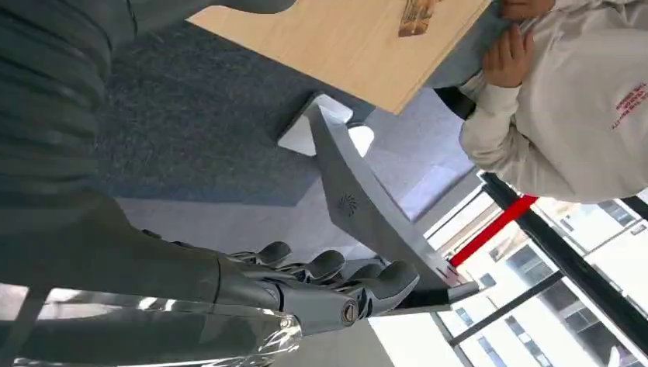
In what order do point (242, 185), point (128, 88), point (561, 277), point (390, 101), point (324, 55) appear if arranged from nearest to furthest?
point (324, 55)
point (390, 101)
point (128, 88)
point (242, 185)
point (561, 277)

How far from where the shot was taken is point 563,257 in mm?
2807

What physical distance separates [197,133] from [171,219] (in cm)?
56.6

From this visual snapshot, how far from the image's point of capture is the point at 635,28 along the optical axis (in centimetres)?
72.7

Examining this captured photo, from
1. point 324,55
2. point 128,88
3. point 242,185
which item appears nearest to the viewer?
point 324,55

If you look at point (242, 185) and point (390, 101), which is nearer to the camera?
point (390, 101)

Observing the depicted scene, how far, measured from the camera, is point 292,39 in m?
0.411

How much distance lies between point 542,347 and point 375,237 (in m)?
2.852

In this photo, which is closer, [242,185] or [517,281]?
[242,185]

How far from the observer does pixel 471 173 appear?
3.314m

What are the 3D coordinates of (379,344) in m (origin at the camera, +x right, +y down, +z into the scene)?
(0.516, 1.493, 3.069)

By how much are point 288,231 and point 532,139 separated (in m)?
1.798

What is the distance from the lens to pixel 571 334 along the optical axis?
2.901m

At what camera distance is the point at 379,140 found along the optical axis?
2094mm

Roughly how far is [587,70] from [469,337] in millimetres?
3440

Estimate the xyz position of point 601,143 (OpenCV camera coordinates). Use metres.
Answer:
(0.634, -0.092, 0.757)

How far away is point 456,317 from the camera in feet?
11.911

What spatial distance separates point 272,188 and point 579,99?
1.473 meters

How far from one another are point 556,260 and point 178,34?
324.1cm

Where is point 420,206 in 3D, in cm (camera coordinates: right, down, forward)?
(94.5, 22.2, 329.4)

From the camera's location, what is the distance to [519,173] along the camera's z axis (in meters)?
0.895

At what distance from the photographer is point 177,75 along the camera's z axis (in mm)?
1175

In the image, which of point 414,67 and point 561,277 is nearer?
point 414,67
